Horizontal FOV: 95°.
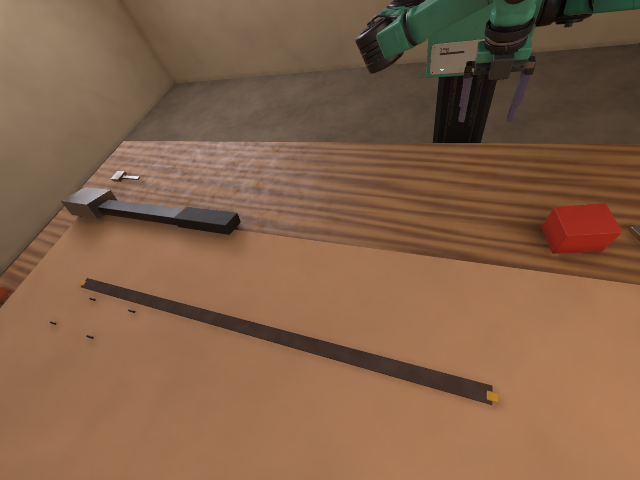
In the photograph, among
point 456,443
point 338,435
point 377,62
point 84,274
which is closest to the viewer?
point 456,443

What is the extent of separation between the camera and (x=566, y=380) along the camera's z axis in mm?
546

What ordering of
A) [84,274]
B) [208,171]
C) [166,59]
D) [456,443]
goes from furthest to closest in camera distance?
[166,59], [208,171], [84,274], [456,443]

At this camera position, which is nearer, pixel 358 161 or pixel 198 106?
pixel 358 161

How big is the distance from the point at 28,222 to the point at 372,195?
302.7 centimetres

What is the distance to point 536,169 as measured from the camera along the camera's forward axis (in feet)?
2.732

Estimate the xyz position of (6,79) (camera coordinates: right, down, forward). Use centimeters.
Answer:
(-238.9, -122.3, 222.6)

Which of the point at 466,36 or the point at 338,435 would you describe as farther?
the point at 466,36

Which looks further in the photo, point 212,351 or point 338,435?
point 212,351

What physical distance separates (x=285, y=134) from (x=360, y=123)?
0.627 meters

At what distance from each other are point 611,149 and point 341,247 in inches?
31.33

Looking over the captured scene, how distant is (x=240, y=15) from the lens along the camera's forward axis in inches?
105.00

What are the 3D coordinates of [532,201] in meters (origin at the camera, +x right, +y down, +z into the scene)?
(0.568, -0.103, 0.781)

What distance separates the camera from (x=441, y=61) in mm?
837

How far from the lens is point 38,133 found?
244.0cm

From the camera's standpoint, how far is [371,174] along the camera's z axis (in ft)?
3.198

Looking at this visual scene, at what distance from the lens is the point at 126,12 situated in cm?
296.1

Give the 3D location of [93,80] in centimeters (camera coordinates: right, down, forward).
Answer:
(-214.4, -151.0, 276.5)

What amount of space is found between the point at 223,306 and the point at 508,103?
228.2cm

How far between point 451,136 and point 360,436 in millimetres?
1155

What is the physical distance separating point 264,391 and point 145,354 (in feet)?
1.207

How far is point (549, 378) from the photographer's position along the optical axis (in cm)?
55.4

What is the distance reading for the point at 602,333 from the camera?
1.877ft
